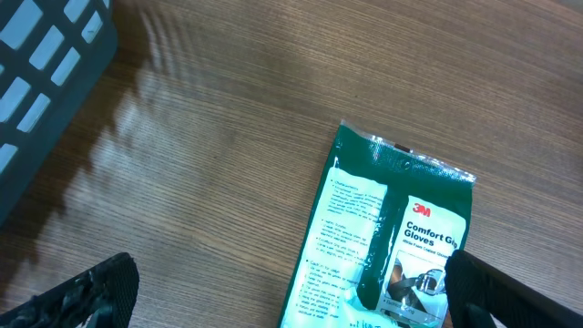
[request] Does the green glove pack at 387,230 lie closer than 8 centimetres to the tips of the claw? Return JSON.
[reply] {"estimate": false}
